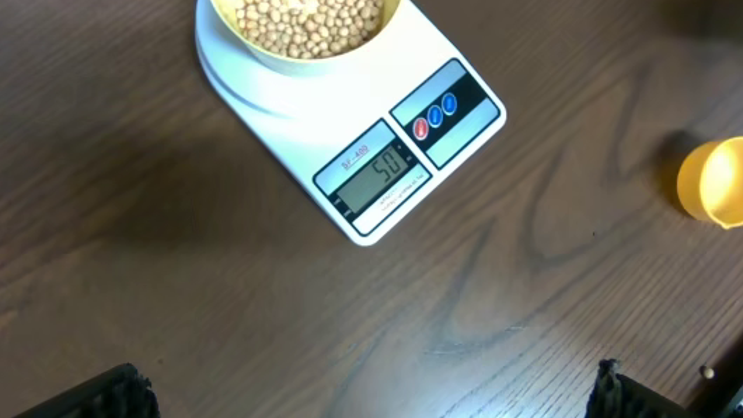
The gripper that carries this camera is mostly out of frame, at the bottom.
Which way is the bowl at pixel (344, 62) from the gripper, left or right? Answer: It's left for the bowl at pixel (344, 62).
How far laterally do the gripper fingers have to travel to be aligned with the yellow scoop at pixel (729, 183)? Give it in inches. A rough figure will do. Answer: 11 in right or so.
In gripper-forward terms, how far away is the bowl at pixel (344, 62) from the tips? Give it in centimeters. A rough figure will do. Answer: 23 cm along the approach axis.
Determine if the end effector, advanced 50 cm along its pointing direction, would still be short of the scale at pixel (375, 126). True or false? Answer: false
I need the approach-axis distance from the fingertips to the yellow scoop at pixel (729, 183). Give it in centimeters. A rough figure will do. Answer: 26 cm more.
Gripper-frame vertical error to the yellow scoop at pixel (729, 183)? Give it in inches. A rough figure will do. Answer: The gripper should go 2 in down.
